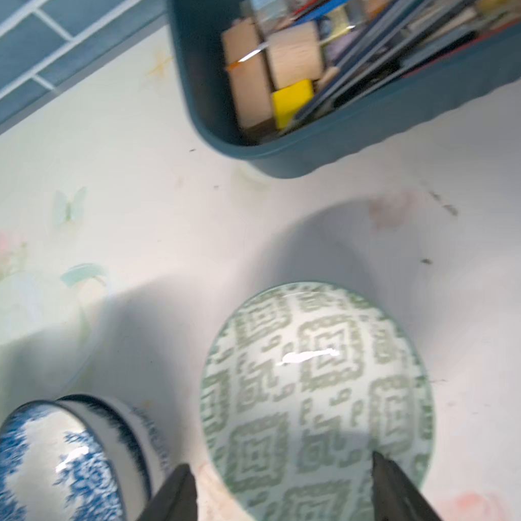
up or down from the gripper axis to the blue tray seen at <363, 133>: Up
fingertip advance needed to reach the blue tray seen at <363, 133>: 0.160 m
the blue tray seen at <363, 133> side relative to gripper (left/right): Right
